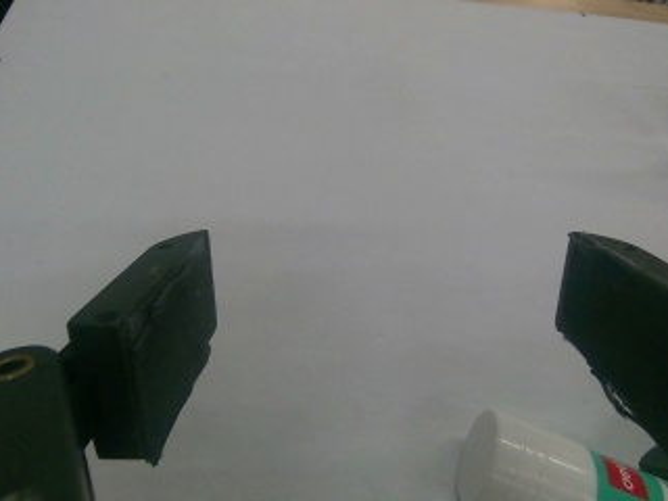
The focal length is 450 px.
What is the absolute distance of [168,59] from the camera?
235mm

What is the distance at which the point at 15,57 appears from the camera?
0.708 ft

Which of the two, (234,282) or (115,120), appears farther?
(115,120)

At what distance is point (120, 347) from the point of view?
0.210 ft

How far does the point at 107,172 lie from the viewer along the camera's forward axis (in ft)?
0.595

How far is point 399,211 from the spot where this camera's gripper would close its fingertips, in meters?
0.087

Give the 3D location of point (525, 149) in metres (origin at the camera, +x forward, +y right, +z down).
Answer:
(0.240, 0.102, -0.054)

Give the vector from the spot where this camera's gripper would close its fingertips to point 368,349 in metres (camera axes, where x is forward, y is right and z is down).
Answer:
(0.041, 0.000, 0.031)

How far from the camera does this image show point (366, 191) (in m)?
0.199

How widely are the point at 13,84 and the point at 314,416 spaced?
0.198m

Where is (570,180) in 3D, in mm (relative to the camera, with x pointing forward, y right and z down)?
(230, 121, -36)

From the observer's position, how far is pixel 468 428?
141 millimetres

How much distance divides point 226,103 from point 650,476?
8.48 inches

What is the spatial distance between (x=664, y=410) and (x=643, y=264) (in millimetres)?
25

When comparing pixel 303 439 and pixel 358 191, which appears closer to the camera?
pixel 303 439

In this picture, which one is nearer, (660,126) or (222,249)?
(222,249)

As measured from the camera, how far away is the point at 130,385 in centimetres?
6.6

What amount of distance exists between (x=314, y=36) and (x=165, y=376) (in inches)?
9.90

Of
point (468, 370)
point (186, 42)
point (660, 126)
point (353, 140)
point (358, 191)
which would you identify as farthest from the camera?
point (660, 126)

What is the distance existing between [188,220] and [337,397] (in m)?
0.087

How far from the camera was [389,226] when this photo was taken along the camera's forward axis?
18.9 centimetres

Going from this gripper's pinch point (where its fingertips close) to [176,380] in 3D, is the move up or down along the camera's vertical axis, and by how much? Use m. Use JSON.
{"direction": "down", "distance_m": 0.021}

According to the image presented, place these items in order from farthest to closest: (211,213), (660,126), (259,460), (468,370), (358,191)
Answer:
(660,126) → (358,191) → (211,213) → (468,370) → (259,460)

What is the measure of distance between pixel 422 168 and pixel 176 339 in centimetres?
16.3

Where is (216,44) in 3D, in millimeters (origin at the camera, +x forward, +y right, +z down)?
(251, -65, -114)

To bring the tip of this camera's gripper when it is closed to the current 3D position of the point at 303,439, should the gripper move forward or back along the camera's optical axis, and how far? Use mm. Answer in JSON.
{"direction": "forward", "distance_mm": 19}

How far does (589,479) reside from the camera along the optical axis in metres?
0.111
